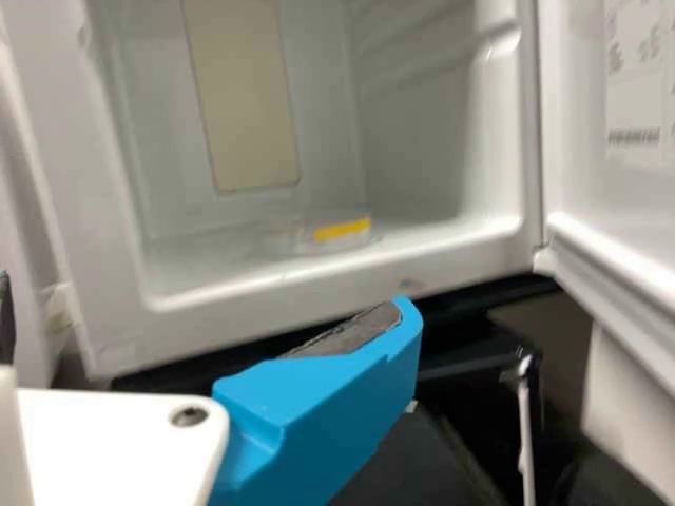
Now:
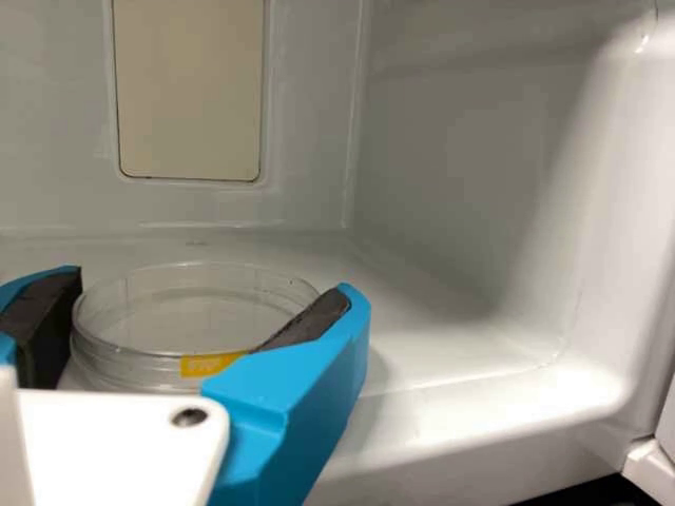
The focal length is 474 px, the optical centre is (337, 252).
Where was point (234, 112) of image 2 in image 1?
[290, 159]
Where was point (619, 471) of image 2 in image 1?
[530, 270]
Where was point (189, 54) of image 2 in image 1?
[260, 129]
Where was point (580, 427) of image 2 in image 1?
[499, 240]
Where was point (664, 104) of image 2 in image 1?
[501, 88]
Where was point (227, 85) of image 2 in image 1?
[284, 144]
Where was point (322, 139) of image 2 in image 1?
[346, 166]
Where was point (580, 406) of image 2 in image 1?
[498, 231]
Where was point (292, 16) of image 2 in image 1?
[316, 96]
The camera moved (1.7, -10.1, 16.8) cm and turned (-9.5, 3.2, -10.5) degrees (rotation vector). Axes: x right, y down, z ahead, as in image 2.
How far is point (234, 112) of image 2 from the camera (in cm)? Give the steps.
In image 1: (290, 159)
Lens distortion: small
With the camera's turn undone = (290, 159) rotated by (9.5, -3.2, 10.5) degrees = (286, 63)
Disparity in x = 286 - 234 = 52 px
Pixels from centre = 286 - 337 = -51 px
Depth = (focal length * move right - pixels from centre * move ahead) / disparity = (474 * 1.7 - (-51) * 16.8) / 52 = (805.8 - (-856.8)) / 52 = 1662.6 / 52 = 32.0 cm
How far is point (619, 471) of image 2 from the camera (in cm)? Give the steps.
In image 1: (530, 270)
Lens distortion: small
With the camera's turn undone = (530, 270) rotated by (9.5, -3.2, 10.5) degrees = (501, 224)
Disparity in y = 224 - 471 = -247 px
Pixels from centre = 224 - 252 = -28 px
Depth = (focal length * move down - pixels from centre * move ahead) / disparity = (474 * (-10.1) - (-28) * 16.8) / (-247) = (-4787.4 - (-470.4)) / (-247) = -4317 / (-247) = 17.5 cm
